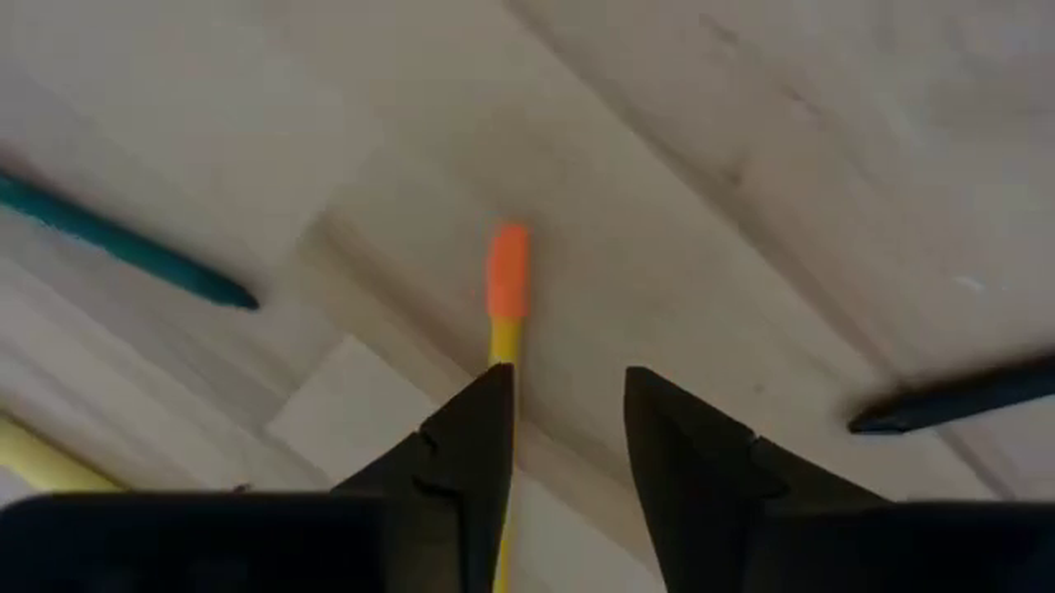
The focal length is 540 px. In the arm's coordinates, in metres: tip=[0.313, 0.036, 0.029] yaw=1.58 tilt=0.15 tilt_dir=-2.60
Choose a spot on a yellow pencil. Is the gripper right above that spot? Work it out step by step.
Yellow pencil: at (506, 262)
Where the gripper would land: (579, 334)
Gap right in the picture ≈ -0.020 m
Gap up in the picture ≈ 0.021 m
Picture right, in the arm's axes = (cos(yaw), sin(yaw)) = (cos(1.58), sin(1.58)) = (-0.009, 1.000)
Picture up, in the arm's axes = (-sin(yaw), cos(yaw)) = (-1.000, -0.009)
Move = gap right * picture right + gap up * picture up = -0.020 * (-0.009, 1.000) + 0.021 * (-1.000, -0.009) = (-0.021, -0.020) m
New position = tip + move = (0.313, 0.036) + (-0.021, -0.020) = (0.292, 0.016) m
Length of the move = sqrt((-0.021)^2 + (-0.020)^2) = 0.029 m
Lined up (within 0.02 m)? 0.029 >= 0.02, so no
